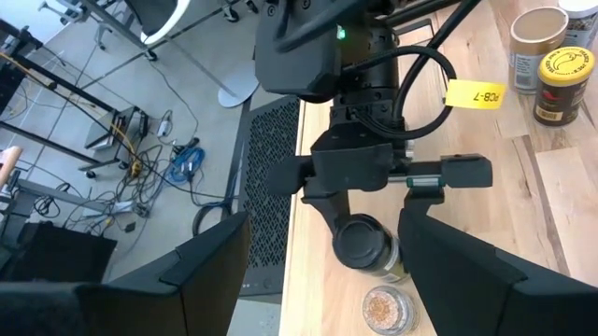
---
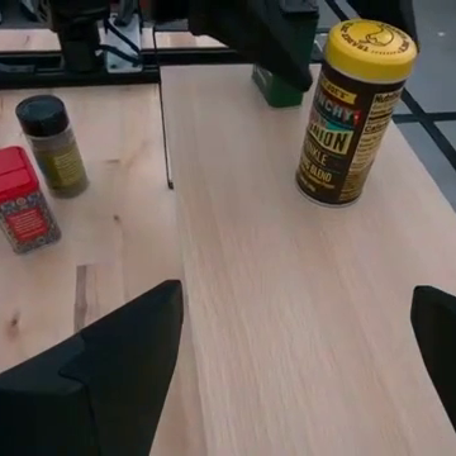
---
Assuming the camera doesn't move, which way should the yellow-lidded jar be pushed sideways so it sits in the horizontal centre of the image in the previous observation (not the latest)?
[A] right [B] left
B
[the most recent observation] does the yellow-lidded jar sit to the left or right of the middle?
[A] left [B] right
B
